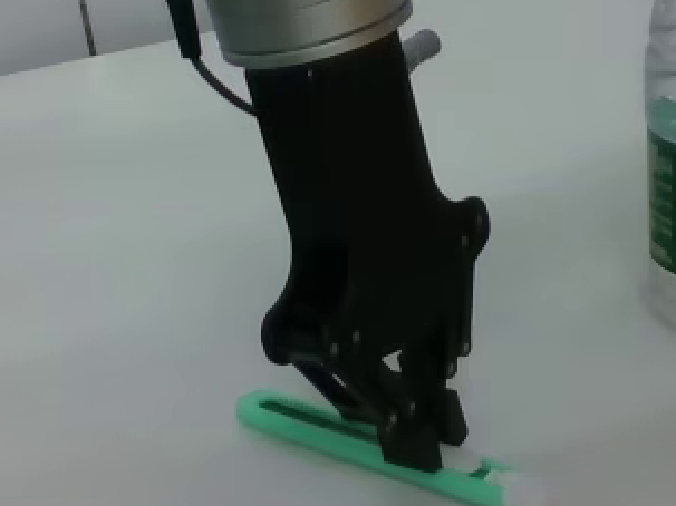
How far away from the viewer does point x=375, y=491 sit? Use cm. Just the number.
45.3

Depth estimate for point x=358, y=212, please. Use cm. Just the number.
38.3

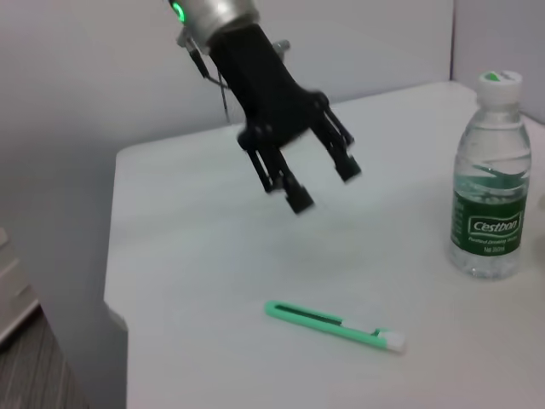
How far away from the viewer does point x=353, y=357 sit? Use cm. Just the number.
41.2

Depth estimate for point x=154, y=89, please. Use cm. Just the number.
82.6

